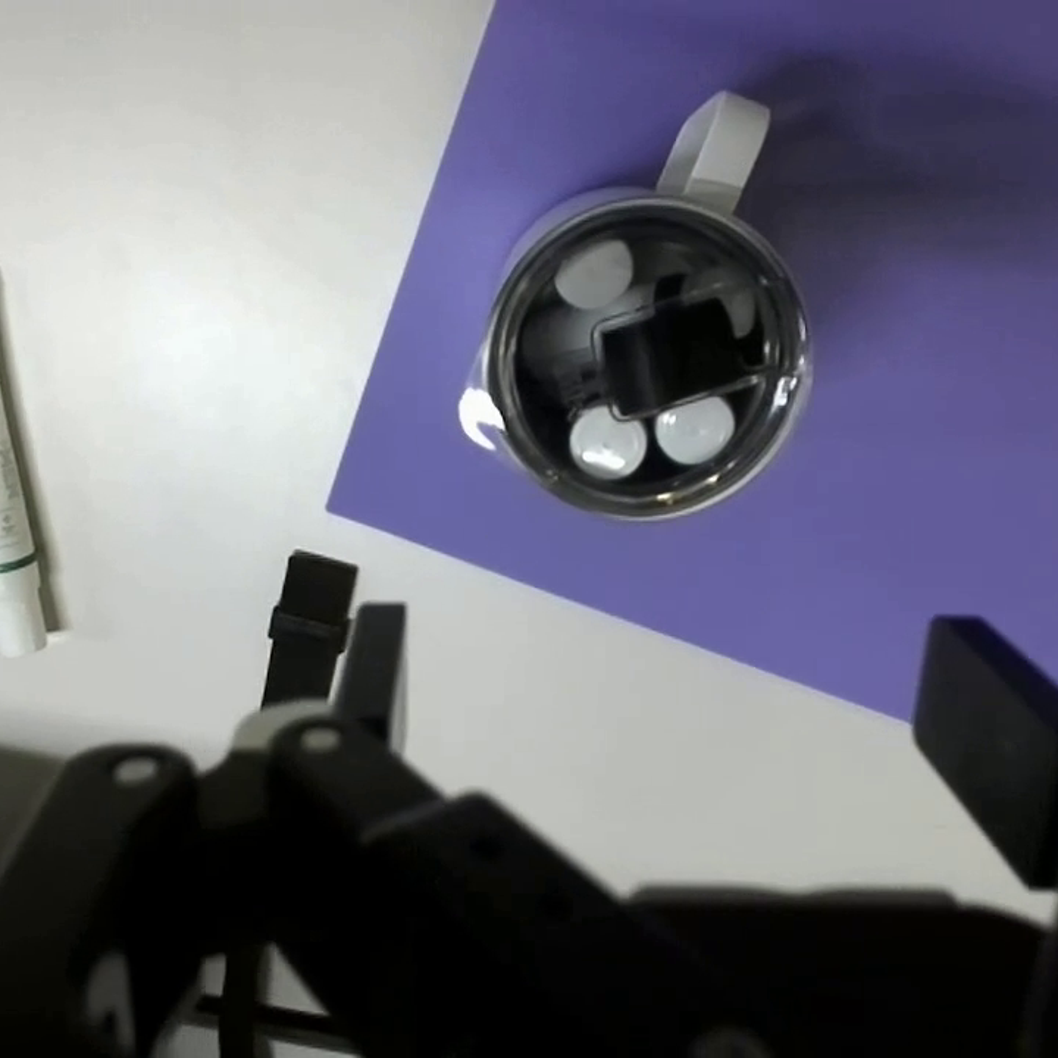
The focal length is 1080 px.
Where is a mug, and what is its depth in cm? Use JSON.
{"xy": [637, 391], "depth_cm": 29.1}
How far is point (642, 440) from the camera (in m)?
0.298
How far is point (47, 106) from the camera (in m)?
0.364
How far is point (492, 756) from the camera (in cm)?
44.0
